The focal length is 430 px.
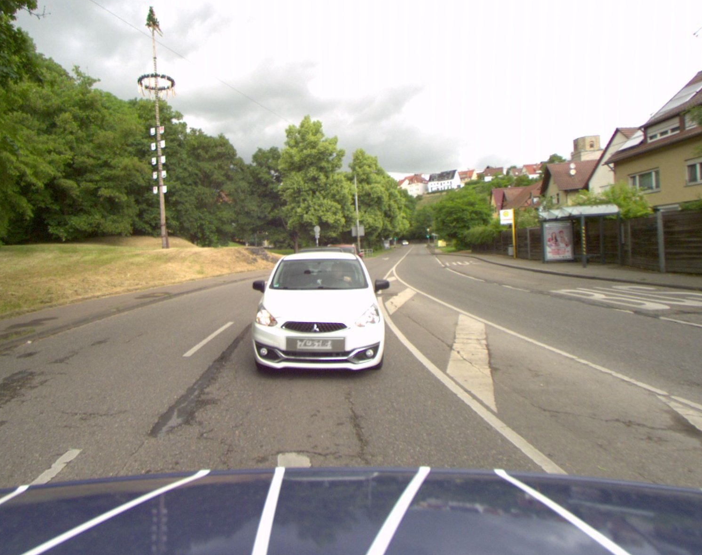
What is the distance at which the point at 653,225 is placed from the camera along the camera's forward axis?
1705cm

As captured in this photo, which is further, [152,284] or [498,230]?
[498,230]

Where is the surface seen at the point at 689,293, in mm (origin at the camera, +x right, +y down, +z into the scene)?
(8480, 342, 12714)

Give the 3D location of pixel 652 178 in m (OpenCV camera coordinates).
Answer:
(19.34, -6.61, 31.67)

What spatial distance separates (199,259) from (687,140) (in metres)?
29.0

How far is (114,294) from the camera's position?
534 inches

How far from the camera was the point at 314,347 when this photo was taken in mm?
4758

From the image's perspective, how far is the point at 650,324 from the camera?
958 centimetres

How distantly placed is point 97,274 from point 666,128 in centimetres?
3386

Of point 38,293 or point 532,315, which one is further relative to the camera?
point 38,293

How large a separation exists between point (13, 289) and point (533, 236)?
89.1 feet

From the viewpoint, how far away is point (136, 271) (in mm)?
18725

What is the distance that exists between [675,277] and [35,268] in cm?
2430

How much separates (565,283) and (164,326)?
13969 mm

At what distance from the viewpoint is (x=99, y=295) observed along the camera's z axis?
42.7 ft

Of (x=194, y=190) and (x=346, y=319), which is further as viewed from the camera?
(x=194, y=190)

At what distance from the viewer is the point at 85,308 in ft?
36.6

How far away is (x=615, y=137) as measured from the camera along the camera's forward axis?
43874 mm

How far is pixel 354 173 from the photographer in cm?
6174

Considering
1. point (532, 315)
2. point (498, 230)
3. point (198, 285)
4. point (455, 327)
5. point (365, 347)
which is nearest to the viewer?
point (365, 347)

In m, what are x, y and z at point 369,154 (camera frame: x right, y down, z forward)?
(2.35, -20.55, 72.07)

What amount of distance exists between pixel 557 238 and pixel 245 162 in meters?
45.7

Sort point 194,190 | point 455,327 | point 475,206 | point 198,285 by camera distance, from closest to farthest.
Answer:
point 455,327 → point 198,285 → point 194,190 → point 475,206
